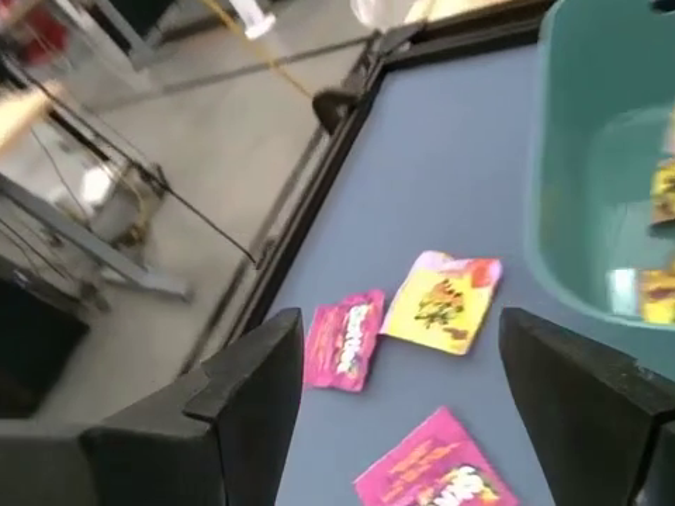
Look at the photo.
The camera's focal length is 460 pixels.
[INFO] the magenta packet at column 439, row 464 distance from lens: 11in
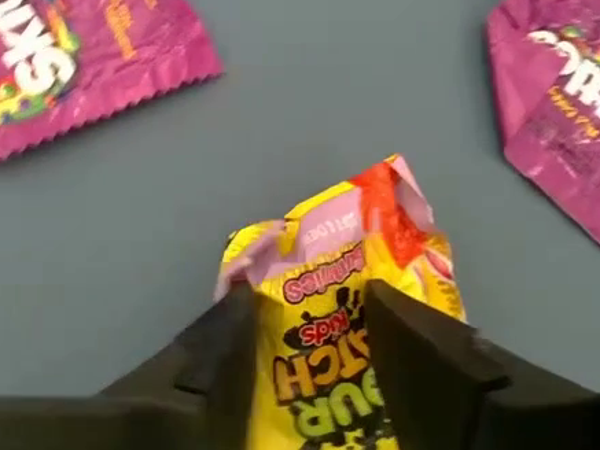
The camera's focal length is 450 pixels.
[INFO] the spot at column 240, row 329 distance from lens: 3in
